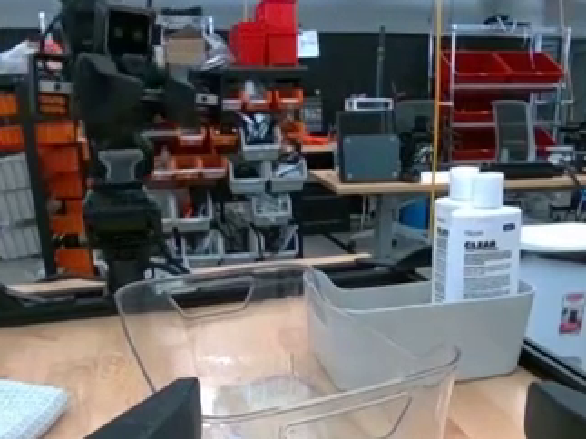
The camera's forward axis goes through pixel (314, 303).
Prompt: Estimate the offset from the camera to the white bottle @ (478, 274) in cm, expressed along x right, y down, z forward.
Response: (14.5, -2.6, 52.7)

